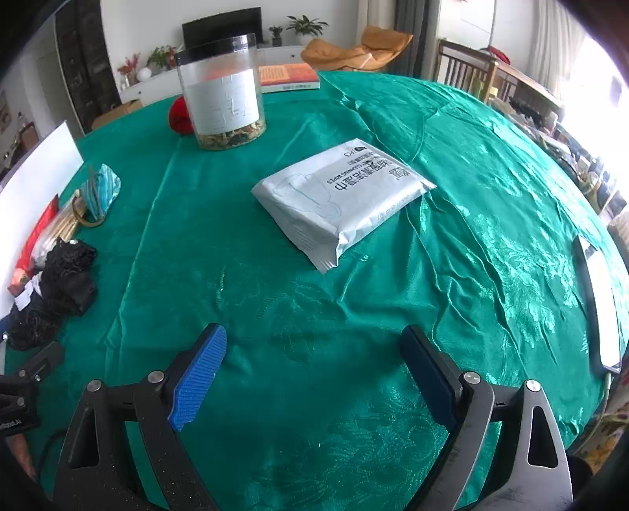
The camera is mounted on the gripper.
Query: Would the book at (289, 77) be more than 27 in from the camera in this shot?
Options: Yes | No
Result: No
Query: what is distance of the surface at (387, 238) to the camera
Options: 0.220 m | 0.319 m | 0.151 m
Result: 0.151 m
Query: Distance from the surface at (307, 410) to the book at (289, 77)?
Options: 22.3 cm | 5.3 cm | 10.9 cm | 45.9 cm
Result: 45.9 cm
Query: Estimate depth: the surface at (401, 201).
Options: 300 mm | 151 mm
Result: 151 mm
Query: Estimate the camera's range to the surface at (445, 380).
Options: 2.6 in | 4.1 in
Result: 2.6 in
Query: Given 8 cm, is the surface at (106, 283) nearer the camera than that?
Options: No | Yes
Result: No
